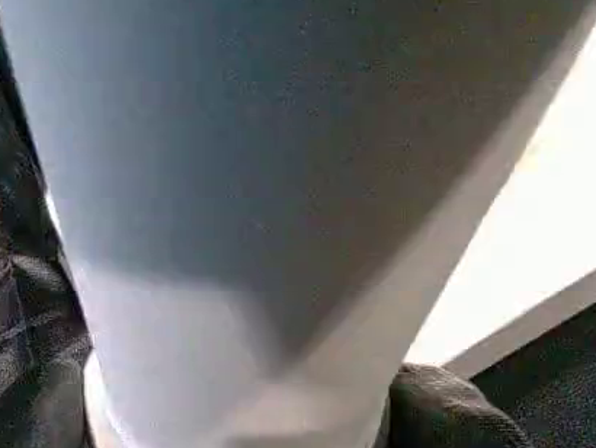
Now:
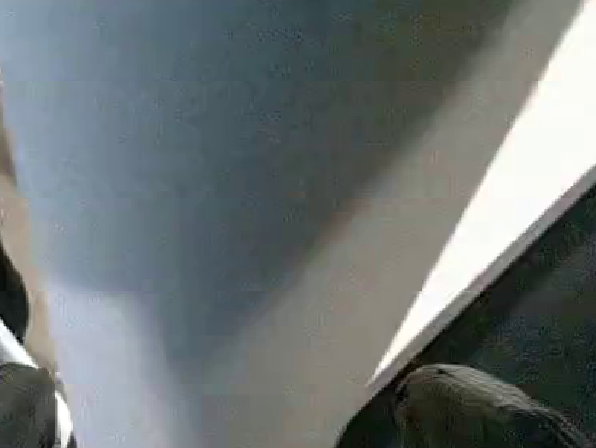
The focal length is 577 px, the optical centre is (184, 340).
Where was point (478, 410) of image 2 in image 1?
on the gripper
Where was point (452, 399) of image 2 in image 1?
on the gripper
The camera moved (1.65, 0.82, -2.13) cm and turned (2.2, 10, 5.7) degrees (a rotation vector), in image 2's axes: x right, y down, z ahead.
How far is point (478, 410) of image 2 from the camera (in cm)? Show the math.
Same point in image 1: it moves with the camera, so can't triangulate
Depth ~ 7.7 cm
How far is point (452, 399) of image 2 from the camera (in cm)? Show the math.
Same point in image 1: it moves with the camera, so can't triangulate
Depth ~ 8.2 cm
